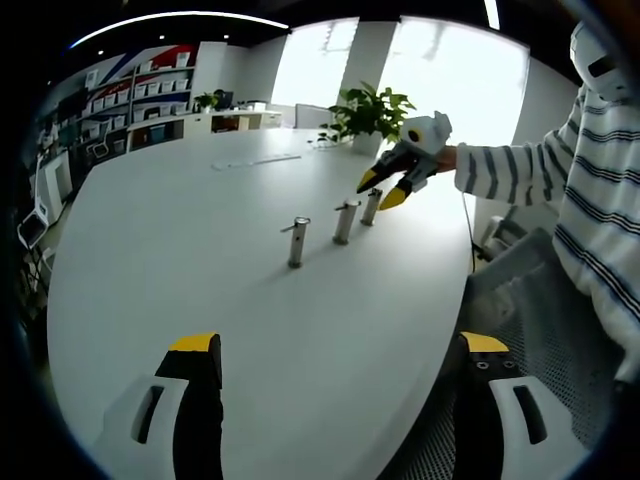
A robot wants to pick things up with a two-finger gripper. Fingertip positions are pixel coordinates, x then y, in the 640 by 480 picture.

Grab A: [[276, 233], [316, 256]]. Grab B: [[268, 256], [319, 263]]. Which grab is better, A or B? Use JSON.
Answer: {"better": "A", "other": "misses"}

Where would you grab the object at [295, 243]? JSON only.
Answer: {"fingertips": [[280, 235], [313, 251]]}

